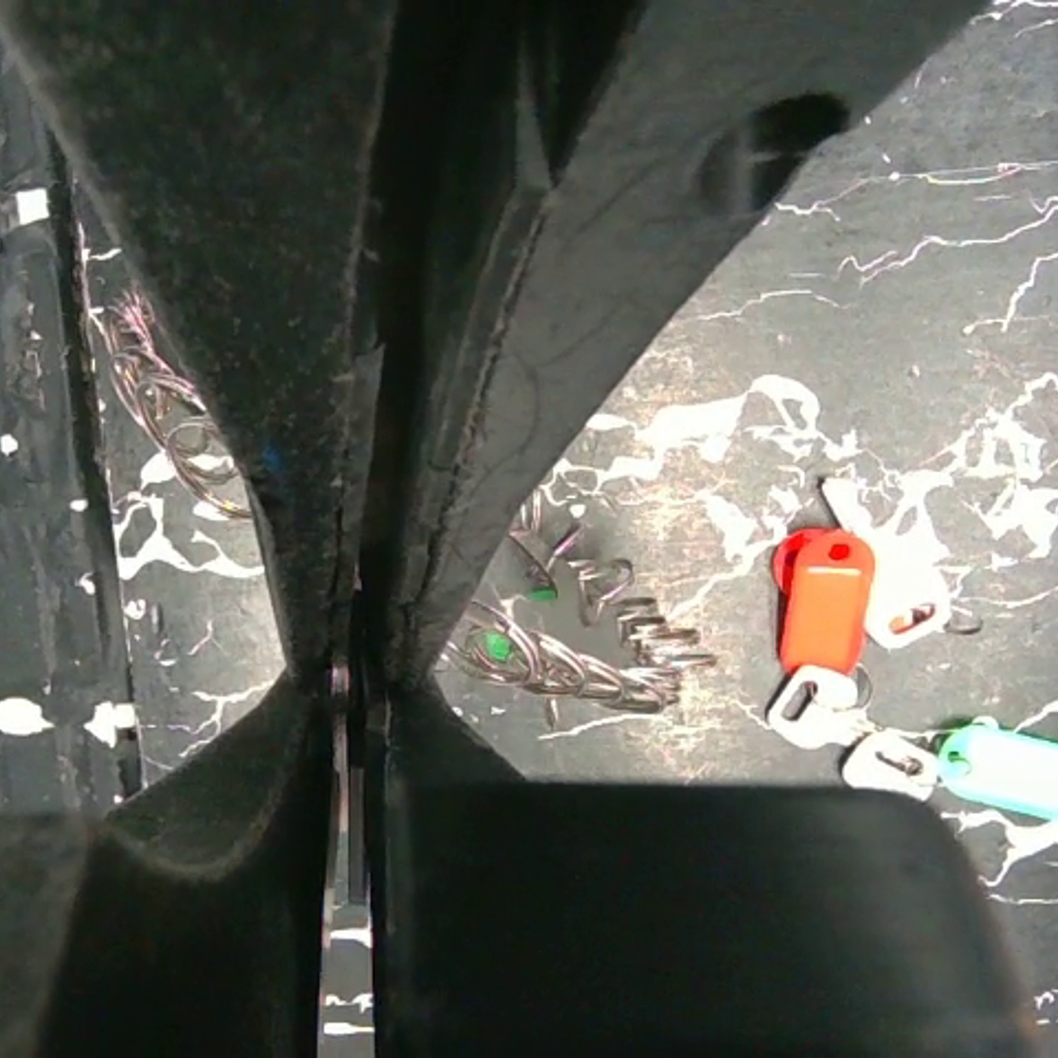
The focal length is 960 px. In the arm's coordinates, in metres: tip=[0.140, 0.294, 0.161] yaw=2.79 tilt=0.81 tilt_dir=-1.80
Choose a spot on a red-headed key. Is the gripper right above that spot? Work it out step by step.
Red-headed key: at (832, 567)
Going straight down, the gripper lands at: (433, 561)
Offset right in the image: about 0.114 m
Offset up in the image: about 0.000 m
Image right, in the arm's axes = (cos(yaw), sin(yaw)) = (cos(2.79), sin(2.79)) = (-0.939, 0.344)
Image up, in the arm's axes = (-sin(yaw), cos(yaw)) = (-0.344, -0.939)
Move = offset right * image right + offset up * image up = 0.114 * (-0.939, 0.344) + 0.000 * (-0.344, -0.939) = (-0.107, 0.039) m
New position = tip + move = (0.140, 0.294) + (-0.107, 0.039) = (0.033, 0.333) m
Distance to move = sqrt((-0.107)^2 + 0.039^2) = 0.114 m
Lined up (within 0.02 m)? 0.114 >= 0.02, so no
